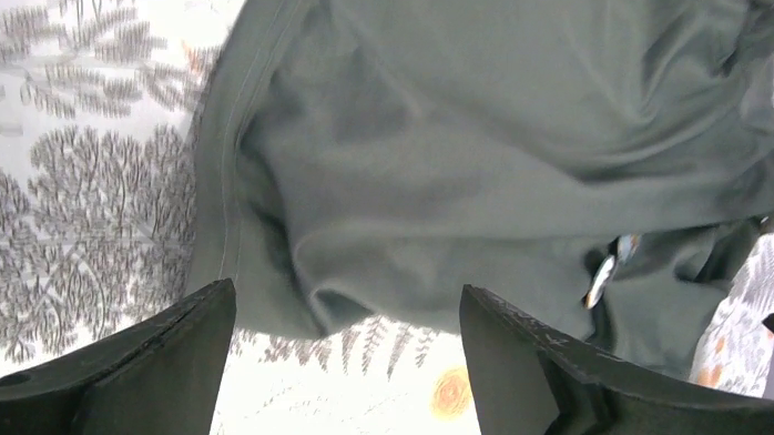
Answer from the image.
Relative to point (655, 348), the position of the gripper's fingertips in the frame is higher.
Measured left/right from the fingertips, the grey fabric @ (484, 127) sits 74 mm to the right.
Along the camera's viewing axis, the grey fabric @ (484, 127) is 262 mm out.
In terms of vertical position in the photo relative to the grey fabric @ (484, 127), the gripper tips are further down.
